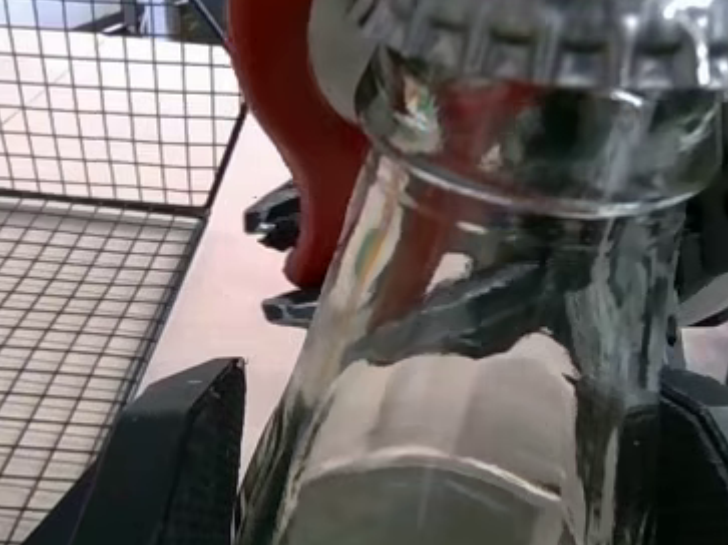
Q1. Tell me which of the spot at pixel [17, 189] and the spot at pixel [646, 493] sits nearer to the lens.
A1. The spot at pixel [646, 493]

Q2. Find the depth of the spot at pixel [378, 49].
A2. 7.6 cm

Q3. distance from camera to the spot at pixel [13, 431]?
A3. 26.1 cm

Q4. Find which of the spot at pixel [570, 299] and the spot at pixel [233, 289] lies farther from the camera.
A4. The spot at pixel [233, 289]

